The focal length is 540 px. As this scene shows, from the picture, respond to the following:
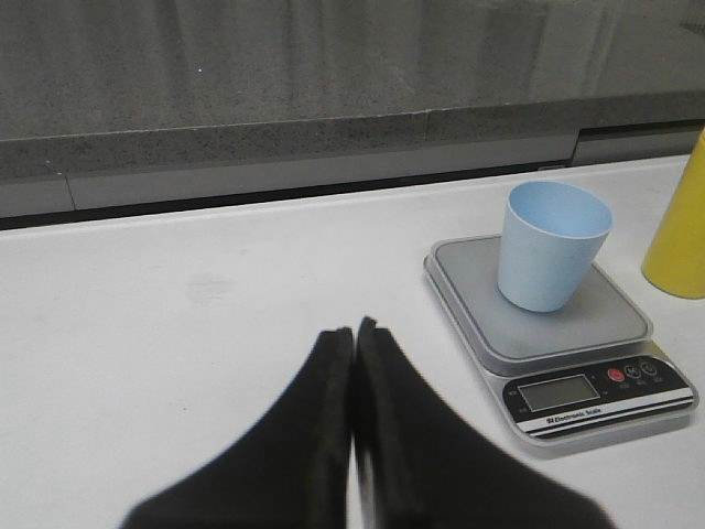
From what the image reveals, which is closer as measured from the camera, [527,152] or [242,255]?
[242,255]

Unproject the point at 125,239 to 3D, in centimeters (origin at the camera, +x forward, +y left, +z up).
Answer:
(52.6, 22.0, 0.3)

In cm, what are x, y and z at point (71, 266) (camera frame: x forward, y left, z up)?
(49.3, 25.4, -2.1)

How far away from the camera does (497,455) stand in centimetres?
6.7

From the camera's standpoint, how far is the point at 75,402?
1.248ft

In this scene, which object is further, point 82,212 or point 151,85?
point 151,85

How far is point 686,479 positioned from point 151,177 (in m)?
0.507

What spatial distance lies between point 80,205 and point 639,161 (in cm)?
66.8

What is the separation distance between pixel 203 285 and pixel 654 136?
599 mm

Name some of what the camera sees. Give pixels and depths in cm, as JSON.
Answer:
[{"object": "scale", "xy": [561, 326], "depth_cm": 41.4}, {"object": "cup", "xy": [551, 246], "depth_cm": 37.3}]

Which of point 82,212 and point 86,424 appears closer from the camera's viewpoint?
point 86,424

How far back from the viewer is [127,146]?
507 millimetres

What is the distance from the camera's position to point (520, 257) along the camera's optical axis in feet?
1.302

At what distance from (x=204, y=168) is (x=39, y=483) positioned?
0.316m

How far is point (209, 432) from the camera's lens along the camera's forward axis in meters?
0.367

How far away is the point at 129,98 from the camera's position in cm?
55.6

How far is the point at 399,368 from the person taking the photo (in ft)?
0.304

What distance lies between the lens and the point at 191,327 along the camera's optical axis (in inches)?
17.34
